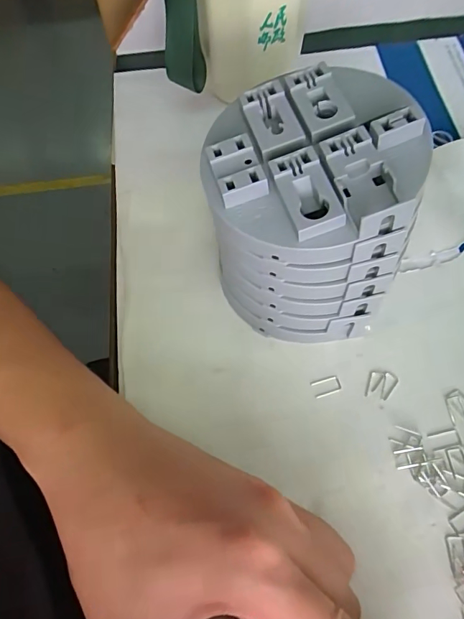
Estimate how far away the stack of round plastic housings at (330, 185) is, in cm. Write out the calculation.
Opposite edges: (321, 62), (321, 341)
Real size ≈ 14.7 cm
Apparent size = 341 - 62 = 279 px
Focal length ≈ 450 px
Distance from the camera = focal length * real size / apparent size = 450 * 14.7 / 279 = 23.7 cm
